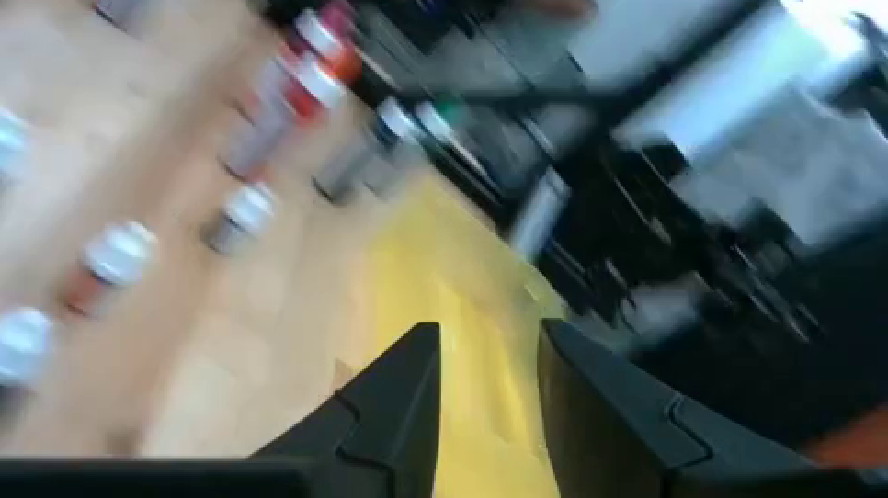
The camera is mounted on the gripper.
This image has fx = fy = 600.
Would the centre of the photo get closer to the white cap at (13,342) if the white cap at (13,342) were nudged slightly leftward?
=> No.
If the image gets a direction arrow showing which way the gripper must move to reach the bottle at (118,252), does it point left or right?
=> Left.
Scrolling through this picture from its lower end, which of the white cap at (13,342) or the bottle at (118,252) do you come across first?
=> The white cap.
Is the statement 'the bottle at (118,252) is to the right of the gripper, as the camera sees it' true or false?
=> False.
